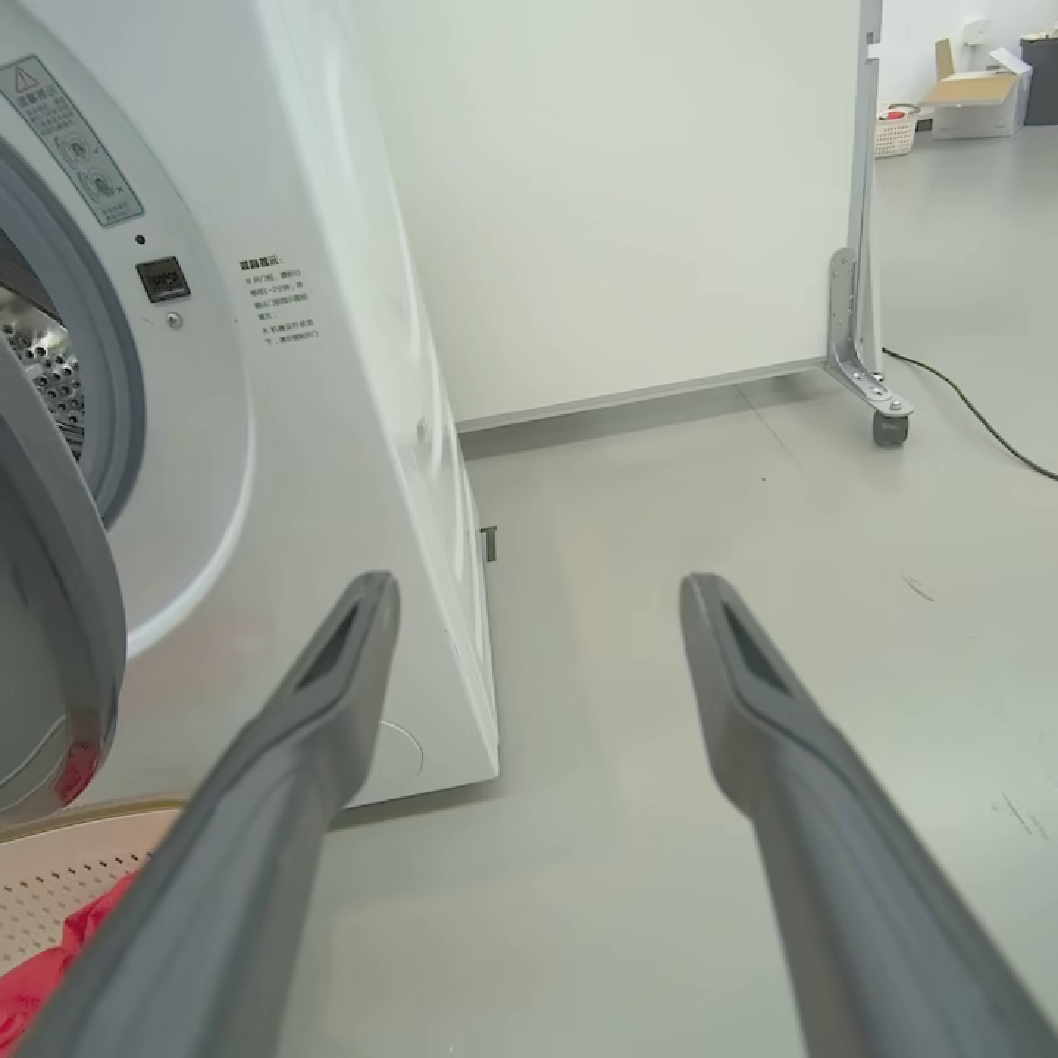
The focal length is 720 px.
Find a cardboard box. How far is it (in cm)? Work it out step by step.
Pixel: (977, 100)
Edge pixels: (933, 88), (1026, 103)
Span in pixels = √((1026 - 933)² + (103 - 88)²) = 94 px
Real span ≈ 30.3 cm
Distance from the camera = focal length × real span / span in pixels = 720 × 30.3 / 94 = 232.1 cm
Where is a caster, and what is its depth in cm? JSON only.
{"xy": [886, 423], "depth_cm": 91.3}
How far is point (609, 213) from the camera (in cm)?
88.7
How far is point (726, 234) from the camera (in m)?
0.91
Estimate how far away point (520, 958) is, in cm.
47.8
